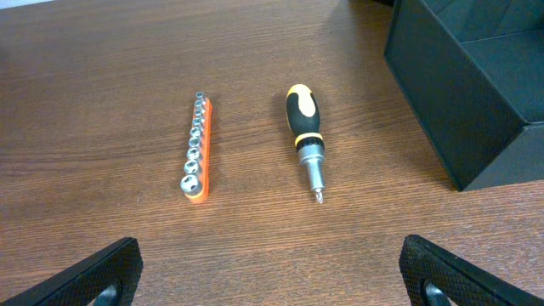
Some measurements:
Does the end effector need a leftward or rightward shift to align with the yellow-and-black screwdriver seen at (303, 111)?
Answer:
right
